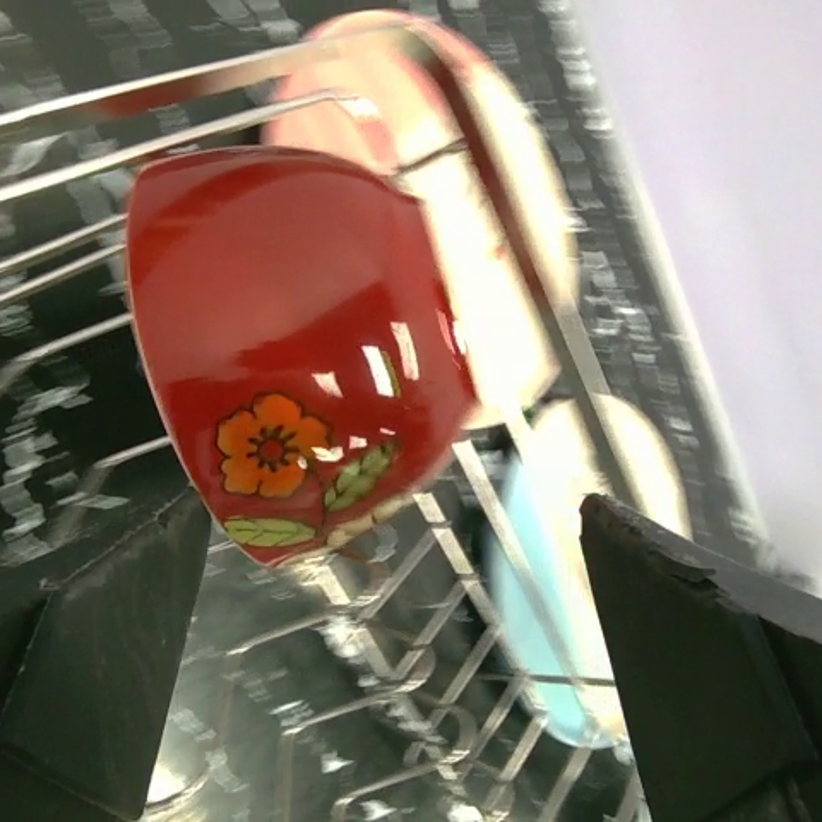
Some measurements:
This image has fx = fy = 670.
Query: Relative to the hand, does the bowl at (293,326) fall on the left or right?
Result: left
Query: What is the depth gap between the gripper fingertips and the bowl at (293,326), along the approach direction only, in cm?
Result: 0.9 centimeters
